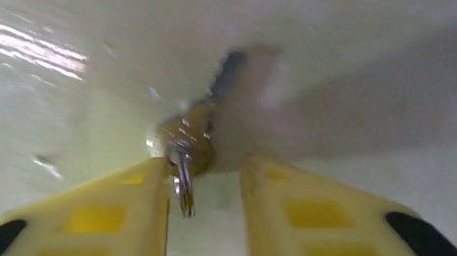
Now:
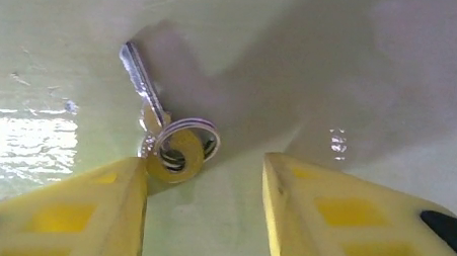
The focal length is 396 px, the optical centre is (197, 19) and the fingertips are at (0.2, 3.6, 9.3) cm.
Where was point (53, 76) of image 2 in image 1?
[144, 59]
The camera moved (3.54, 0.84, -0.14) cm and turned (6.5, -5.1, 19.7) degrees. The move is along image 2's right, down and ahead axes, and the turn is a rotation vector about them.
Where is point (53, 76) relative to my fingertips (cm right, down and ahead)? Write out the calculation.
Match in image 1: (144, 59)
Lens distortion: small
Corrected for the turn = (144, 59) rotated by (-6.5, 5.1, -19.7) degrees = (203, 114)
Shift in x = 203 - 53 = 150 px
Pixels from centre = 203 - 197 = 6 px
Depth = (focal length · move right - pixels from centre · move ahead) / shift = (396 · 3.54 - 6 · (-0.14)) / 150 = (1401.84 - (-0.84)) / 150 = 1402.68 / 150 = 9.4 cm
Right of the camera = (x - centre x) · depth / focal length = (53 - 197) · 9.4 / 396 = -3.4 cm
Down from the camera = (y - centre y) · depth / focal length = (76 - 19) · 9.4 / 396 = 1.4 cm
From the fingertips = (right, down, depth) - fingertips = (-3.4, 1.4, 9.4) - (0.2, 3.6, 9.3) = (-3.6, -2.2, 0.1) cm
If I closed now, would that point be between the fingertips? no
